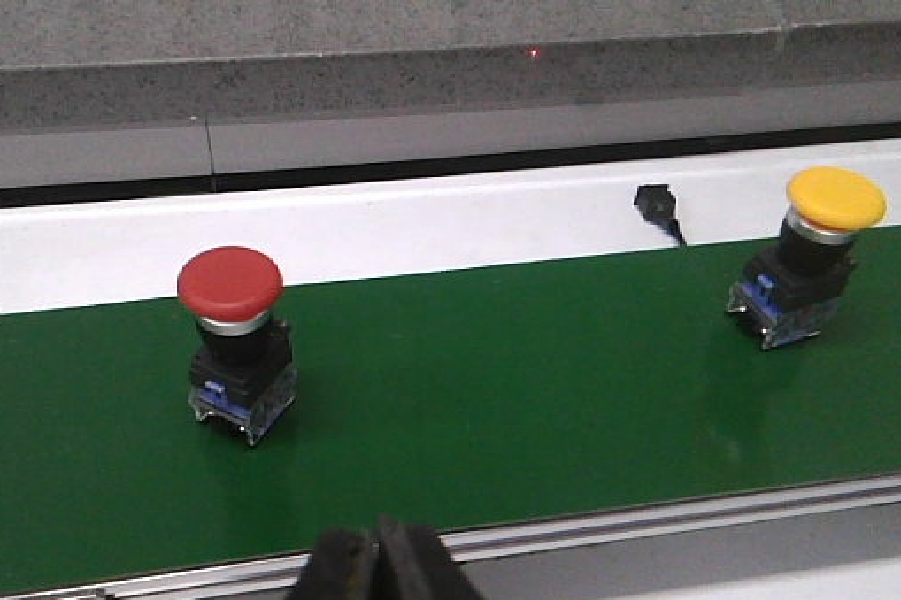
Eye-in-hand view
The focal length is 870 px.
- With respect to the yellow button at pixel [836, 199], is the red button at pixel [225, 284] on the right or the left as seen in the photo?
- left
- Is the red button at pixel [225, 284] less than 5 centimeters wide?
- yes
